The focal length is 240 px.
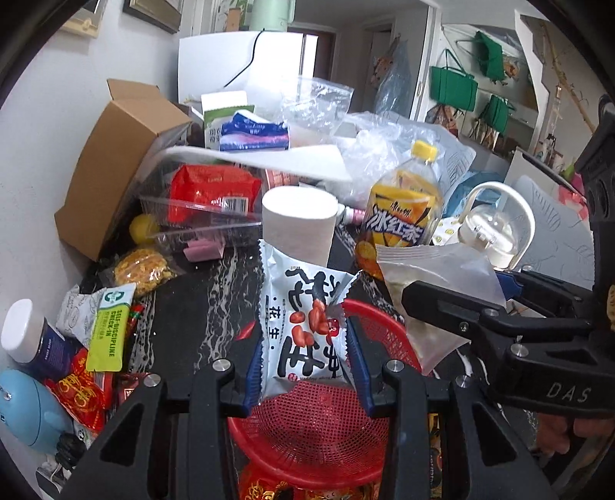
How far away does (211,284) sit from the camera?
300 mm

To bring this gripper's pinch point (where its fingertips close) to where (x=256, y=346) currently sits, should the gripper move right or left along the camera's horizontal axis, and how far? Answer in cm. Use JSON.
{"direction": "left", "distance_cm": 2.0}

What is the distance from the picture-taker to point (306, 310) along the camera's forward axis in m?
0.10

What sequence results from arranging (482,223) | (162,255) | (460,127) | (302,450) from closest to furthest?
(302,450) < (482,223) < (162,255) < (460,127)

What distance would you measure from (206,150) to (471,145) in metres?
2.23

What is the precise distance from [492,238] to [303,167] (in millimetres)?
264

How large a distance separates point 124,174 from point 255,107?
0.39 meters

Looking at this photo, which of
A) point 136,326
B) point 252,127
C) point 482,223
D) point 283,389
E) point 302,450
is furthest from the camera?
point 252,127

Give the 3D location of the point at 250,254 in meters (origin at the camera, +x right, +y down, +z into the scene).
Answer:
(-0.085, -0.009, 0.351)

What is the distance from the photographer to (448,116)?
1403mm

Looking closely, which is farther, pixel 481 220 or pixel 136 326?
pixel 136 326

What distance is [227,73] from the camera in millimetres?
594

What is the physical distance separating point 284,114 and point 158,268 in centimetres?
42.1

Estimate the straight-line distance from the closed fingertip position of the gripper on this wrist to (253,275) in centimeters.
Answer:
20.4

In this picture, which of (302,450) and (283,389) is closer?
(283,389)

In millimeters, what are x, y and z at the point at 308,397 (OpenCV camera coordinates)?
(2, 136, 207)

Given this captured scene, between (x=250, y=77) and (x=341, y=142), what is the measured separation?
0.47 meters

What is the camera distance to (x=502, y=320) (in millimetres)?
62

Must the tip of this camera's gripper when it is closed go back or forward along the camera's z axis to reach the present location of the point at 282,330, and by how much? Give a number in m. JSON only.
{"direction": "back", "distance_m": 0.034}

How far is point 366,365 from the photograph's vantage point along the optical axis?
0.08m

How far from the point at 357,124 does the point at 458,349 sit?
2.161 feet

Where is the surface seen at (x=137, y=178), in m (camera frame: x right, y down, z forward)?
(-0.231, -0.112, 0.249)

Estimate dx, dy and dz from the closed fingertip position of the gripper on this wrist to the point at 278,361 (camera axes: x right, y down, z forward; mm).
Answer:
(-11, 8, -37)

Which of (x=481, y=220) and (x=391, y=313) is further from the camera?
(x=391, y=313)

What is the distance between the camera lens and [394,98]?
5.174 feet

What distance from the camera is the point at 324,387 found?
0.22m

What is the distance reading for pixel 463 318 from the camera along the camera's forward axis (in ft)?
0.25
